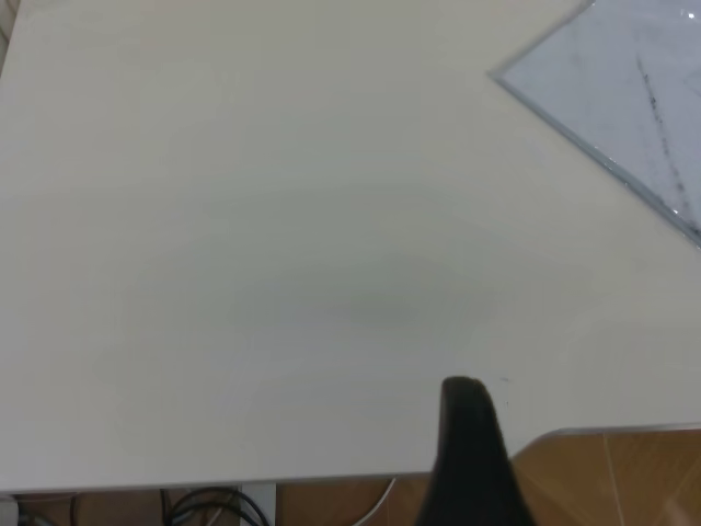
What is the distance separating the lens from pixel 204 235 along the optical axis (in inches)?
20.25

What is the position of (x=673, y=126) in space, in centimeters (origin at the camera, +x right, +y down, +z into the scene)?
(25.2, -11.6, 54.2)

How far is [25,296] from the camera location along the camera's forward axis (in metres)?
0.495

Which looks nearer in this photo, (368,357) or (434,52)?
(368,357)

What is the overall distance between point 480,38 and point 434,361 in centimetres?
30.7

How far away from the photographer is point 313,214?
521 mm

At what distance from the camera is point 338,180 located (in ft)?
1.756

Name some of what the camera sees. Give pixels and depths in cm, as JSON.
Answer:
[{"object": "desk", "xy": [220, 275], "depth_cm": 49.8}]

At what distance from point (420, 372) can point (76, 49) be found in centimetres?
42.6

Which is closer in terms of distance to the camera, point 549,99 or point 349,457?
point 349,457

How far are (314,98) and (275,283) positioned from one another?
178 mm

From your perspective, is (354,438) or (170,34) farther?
(170,34)

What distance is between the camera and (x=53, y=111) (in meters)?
0.575

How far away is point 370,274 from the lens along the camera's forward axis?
19.51 inches

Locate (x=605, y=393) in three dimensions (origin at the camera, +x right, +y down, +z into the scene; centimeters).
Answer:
(16.5, 8.2, 45.0)

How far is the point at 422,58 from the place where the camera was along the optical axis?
59.2cm

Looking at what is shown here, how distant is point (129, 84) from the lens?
0.586 metres

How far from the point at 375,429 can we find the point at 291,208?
184mm
